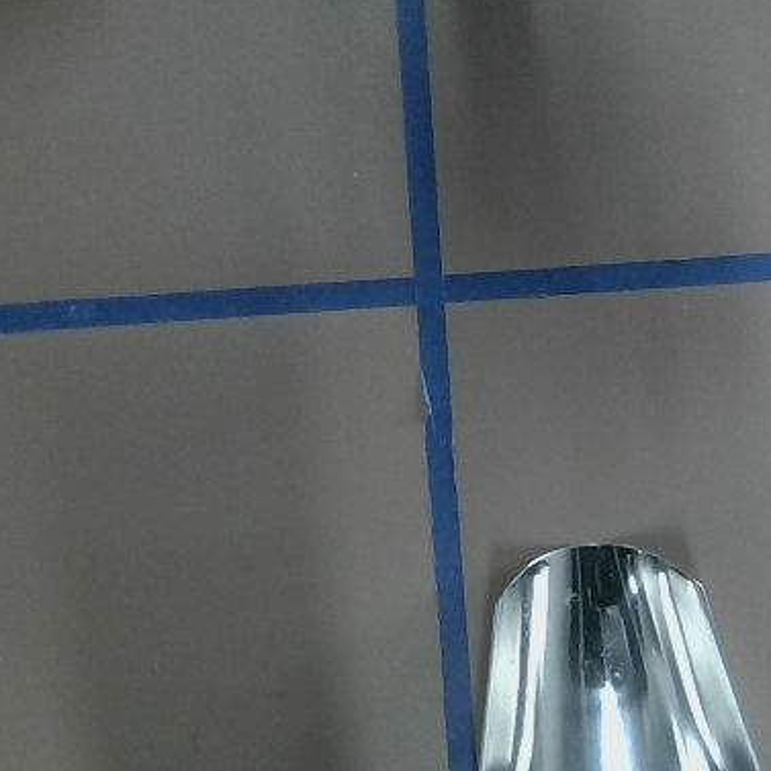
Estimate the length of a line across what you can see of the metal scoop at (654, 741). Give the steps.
Actual span ~ 9.2 cm
Opposite edges: (483, 741), (749, 741)
Span in pixels = 749 - 483 = 266 px
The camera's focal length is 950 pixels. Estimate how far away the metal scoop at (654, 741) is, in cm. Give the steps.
Distance = focal length * actual span / span in pixels = 950 * 9.2 / 266 = 32.9 cm
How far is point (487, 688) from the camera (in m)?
0.338
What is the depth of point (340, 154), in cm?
33.3
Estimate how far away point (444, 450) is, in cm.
33.6
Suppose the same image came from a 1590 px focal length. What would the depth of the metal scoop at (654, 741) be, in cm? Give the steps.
Distance = focal length * actual span / span in pixels = 1590 * 9.2 / 266 = 55.0 cm
